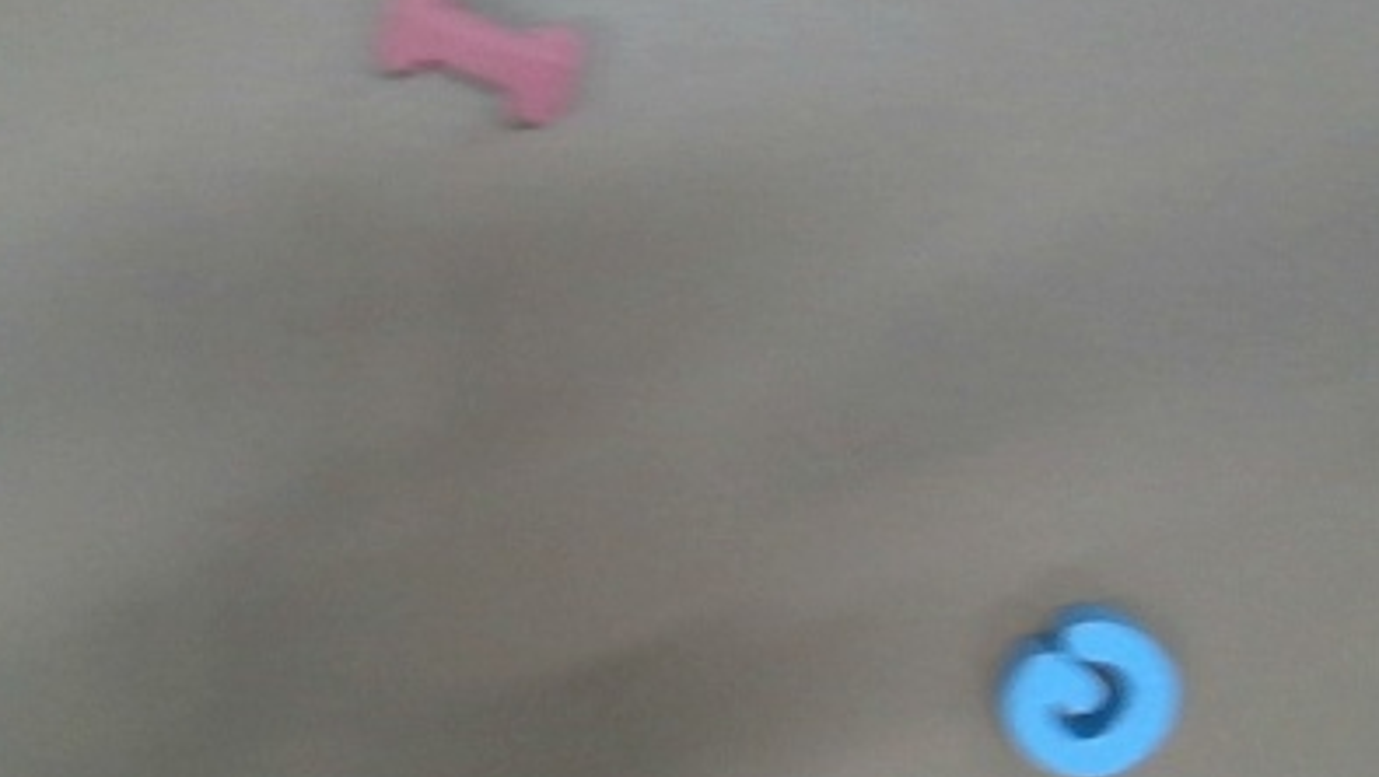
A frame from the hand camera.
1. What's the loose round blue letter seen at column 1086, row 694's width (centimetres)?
3.4
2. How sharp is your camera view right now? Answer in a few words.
Blurry and soft
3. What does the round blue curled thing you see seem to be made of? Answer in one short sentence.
It looks like it is made of plastic or foam.
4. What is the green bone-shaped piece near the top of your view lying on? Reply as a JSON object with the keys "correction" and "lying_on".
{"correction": "The bone-shaped piece is pink, not green.", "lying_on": "a plain greyish-brown surface"}
